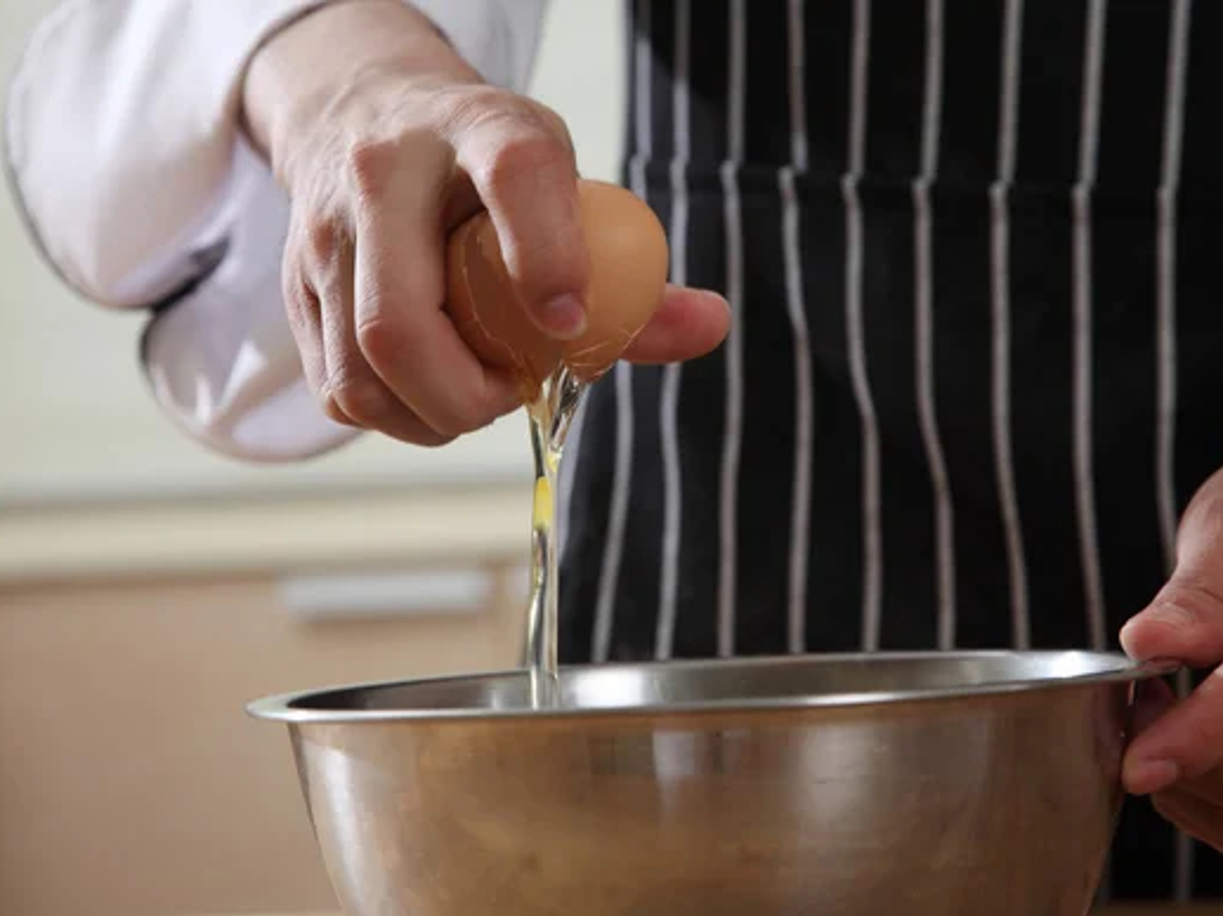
how far away is the brown egg from the camera in this shot
A. 0.712 m B. 0.229 m C. 0.488 m D. 0.334 m
A.

To pick up the brown egg, how wide is it across?
A. 0.107 m B. 0.049 m C. 0.023 m
B.

